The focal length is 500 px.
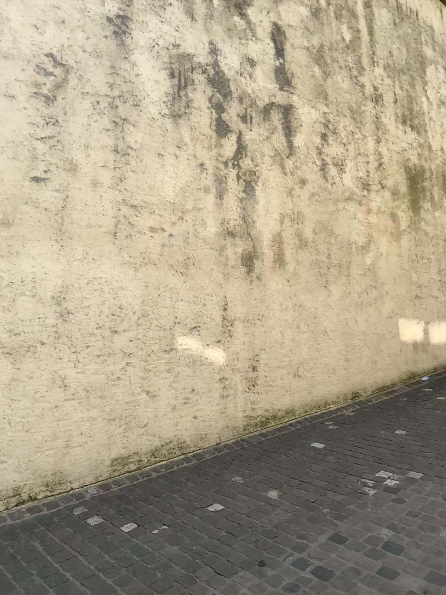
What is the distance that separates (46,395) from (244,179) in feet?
8.86

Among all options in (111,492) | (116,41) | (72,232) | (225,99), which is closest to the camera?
(111,492)

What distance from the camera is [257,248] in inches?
191

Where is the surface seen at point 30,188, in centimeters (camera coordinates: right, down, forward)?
(-137, -76, 351)

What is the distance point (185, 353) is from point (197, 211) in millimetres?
1264

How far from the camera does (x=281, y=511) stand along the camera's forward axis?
310 cm

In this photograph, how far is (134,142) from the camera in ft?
13.4

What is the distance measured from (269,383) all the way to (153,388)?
1.32 metres

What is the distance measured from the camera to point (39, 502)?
10.9 feet

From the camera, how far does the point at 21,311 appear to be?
133 inches

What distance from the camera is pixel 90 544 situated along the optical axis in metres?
2.79

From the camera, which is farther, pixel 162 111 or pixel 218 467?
pixel 162 111

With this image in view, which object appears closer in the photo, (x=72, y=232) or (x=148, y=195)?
(x=72, y=232)

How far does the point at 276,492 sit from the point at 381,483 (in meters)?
0.74

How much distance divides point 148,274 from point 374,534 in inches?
96.9

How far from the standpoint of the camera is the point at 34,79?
11.9ft

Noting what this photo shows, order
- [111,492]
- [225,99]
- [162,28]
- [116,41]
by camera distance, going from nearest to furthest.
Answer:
[111,492] < [116,41] < [162,28] < [225,99]

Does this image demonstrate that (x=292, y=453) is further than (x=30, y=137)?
Yes

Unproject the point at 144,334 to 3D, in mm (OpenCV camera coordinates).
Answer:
(-642, 312, 3984)

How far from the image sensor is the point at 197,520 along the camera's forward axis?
302 centimetres

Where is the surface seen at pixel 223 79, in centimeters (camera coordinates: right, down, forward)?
(-1, -211, 483)

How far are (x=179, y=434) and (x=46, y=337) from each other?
1.38 meters

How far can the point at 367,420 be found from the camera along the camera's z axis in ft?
16.0
